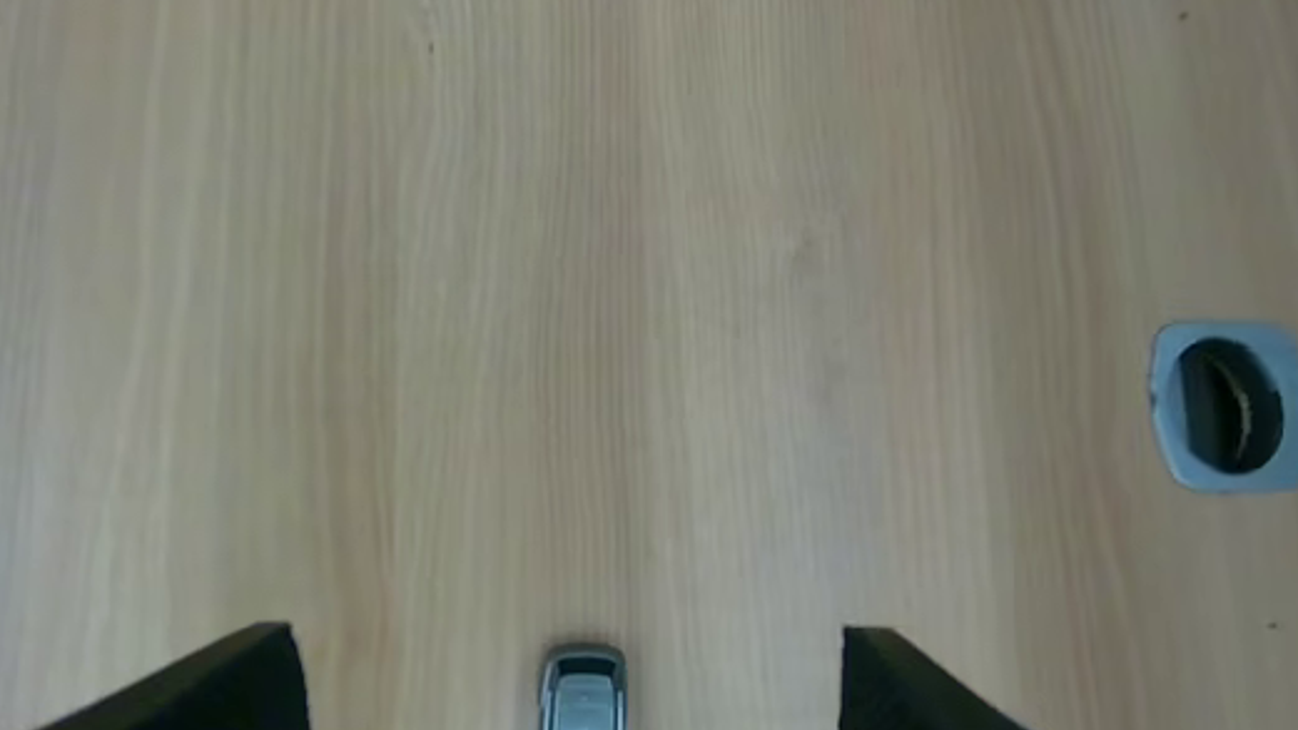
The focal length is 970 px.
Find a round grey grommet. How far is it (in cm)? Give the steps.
Pixel: (1239, 402)
Edge pixels: (1239, 322), (1239, 492)
Size in the image = 492 - 322 = 170 px
Real size ≈ 6.9 cm
Depth = focal length · real size / size in the image = 970 · 6.9 / 170 = 39.4 cm
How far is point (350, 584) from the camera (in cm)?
30.2
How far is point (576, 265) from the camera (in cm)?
33.5
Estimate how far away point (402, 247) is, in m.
0.323
